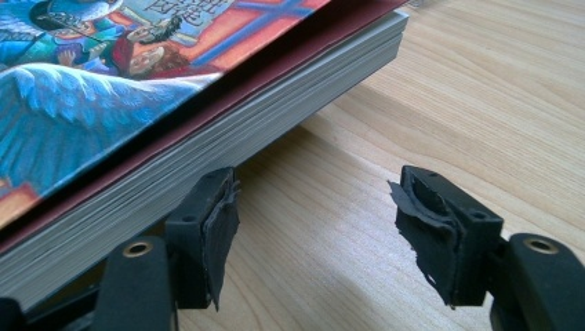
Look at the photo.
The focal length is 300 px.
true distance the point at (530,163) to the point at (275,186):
0.142 m.
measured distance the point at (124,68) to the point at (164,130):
0.031 m.
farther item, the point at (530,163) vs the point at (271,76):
The point at (530,163).
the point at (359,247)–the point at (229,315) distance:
0.063 m.
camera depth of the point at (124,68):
0.094 m.
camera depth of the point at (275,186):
0.158 m.
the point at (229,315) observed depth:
0.121 m.
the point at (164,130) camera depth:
0.081 m.
